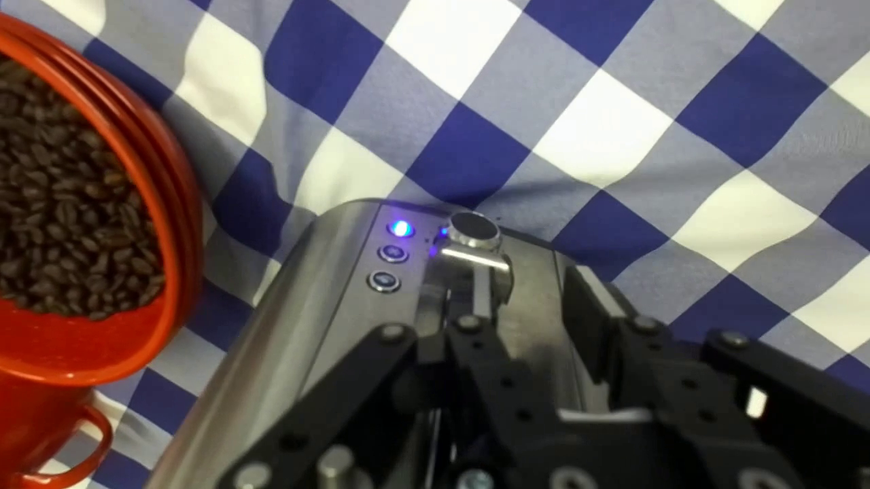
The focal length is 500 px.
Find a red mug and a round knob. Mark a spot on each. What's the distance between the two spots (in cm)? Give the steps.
Red mug: at (43, 409), depth: about 29.5 cm
Round knob: at (472, 229), depth: about 19.0 cm
Gap in the image plane: about 26.7 cm
Depth gap = 29.5 - 19.0 = 10.5 cm
Total distance = sqrt(gap in the image plane^2 + depth gap^2) = sqrt(26.7^2 + 10.5^2) = 28.7 cm
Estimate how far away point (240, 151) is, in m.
0.250
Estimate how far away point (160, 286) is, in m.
0.252
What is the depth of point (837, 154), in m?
0.223
